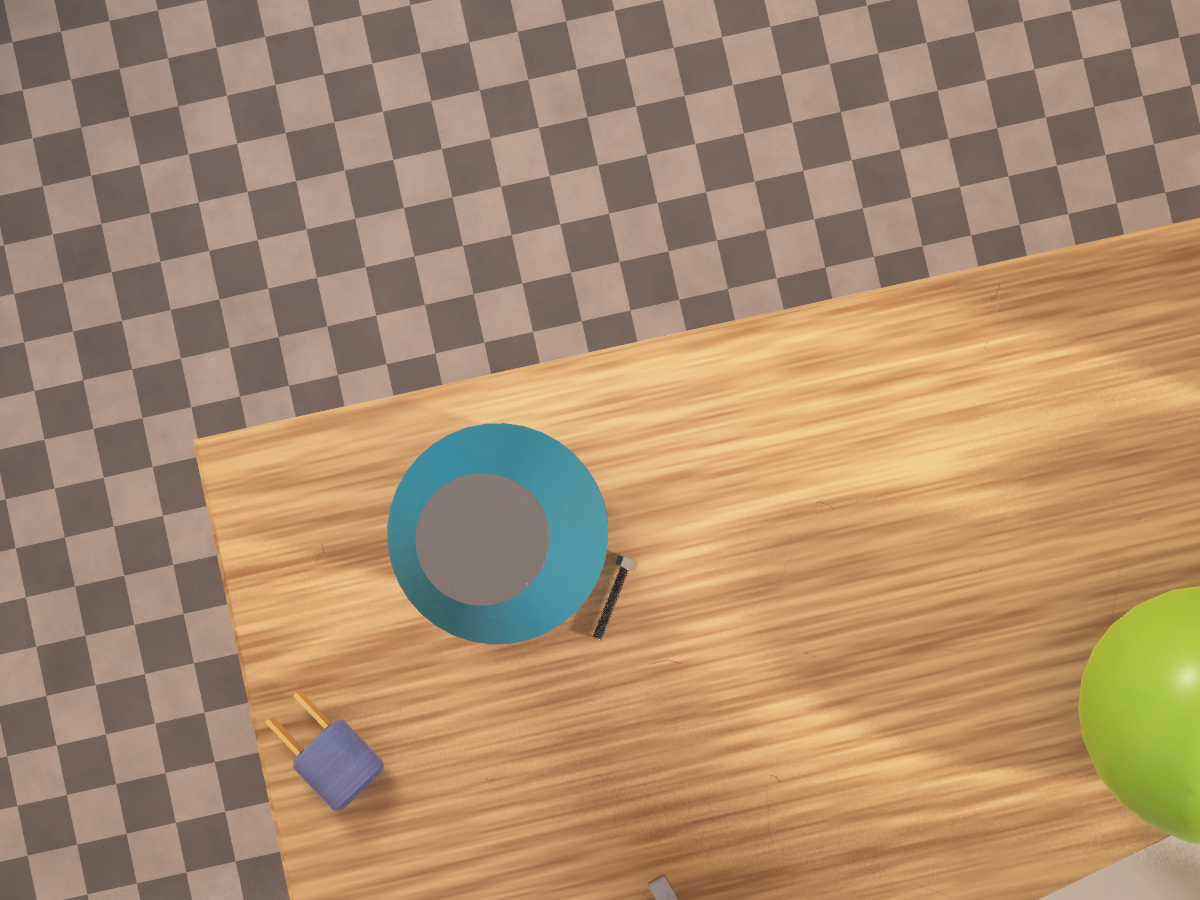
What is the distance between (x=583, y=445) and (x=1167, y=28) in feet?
3.717

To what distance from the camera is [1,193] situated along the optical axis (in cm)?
136.1

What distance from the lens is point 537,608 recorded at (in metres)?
0.347

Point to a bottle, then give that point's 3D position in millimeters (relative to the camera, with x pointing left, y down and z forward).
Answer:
[497, 533], at (23, 19, 314)

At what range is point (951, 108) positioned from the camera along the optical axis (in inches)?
53.62

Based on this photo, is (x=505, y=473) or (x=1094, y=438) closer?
(x=505, y=473)

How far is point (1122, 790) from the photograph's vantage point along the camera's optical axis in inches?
16.68

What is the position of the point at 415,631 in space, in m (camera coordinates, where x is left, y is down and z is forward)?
(0.063, 0.062, 0.471)

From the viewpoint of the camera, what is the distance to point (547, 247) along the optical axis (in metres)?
1.358

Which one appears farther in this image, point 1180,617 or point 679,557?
point 679,557

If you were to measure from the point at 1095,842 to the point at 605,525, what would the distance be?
228mm

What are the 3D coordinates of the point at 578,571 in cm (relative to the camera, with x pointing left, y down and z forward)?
(0.5, 3.1, 35.1)

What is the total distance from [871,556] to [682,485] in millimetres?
69

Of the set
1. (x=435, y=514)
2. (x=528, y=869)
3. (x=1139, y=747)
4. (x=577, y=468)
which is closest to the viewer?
(x=435, y=514)

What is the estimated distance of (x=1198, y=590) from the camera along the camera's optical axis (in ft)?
1.408

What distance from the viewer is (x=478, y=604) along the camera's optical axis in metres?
0.314

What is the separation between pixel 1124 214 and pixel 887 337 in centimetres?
99.6

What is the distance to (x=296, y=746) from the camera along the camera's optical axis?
1.509 feet
